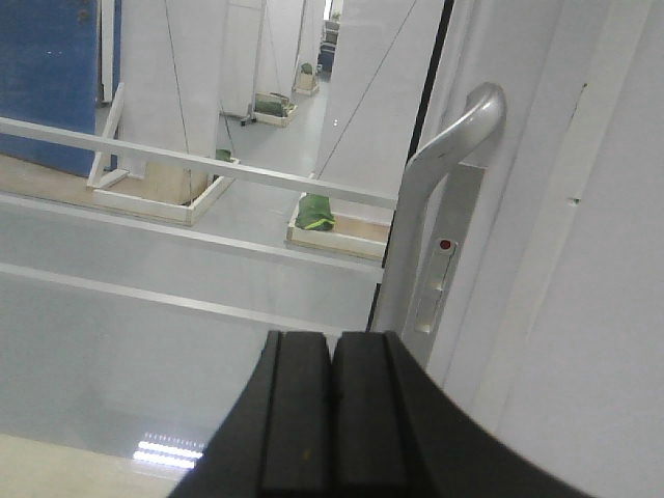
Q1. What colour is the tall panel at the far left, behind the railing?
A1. Dark blue

Q2. As seen in the photo, which lies farther from the camera: point (362, 100) or point (437, 173)?
A2. point (362, 100)

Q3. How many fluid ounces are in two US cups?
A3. There are 16 US fluid ounces in two US cups.

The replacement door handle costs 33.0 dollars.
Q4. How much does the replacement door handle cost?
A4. The replacement door handle costs 33.0 dollars.

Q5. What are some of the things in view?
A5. A door handle, glass, white rails, wooden-edged frames, green items, gripper fingers

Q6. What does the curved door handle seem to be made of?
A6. The handle seems to be made of metal.

Q7. How distant is the green bag at (316, 216) from the lock plate at (441, 281) in centimetres? A rough figure will do. Number only.
A7. 12

Q8. Check whether the handle at (447, 166) lies at a greater depth than the green bag at (316, 216). Write 1 for yes and 0 for no.
A8. 0

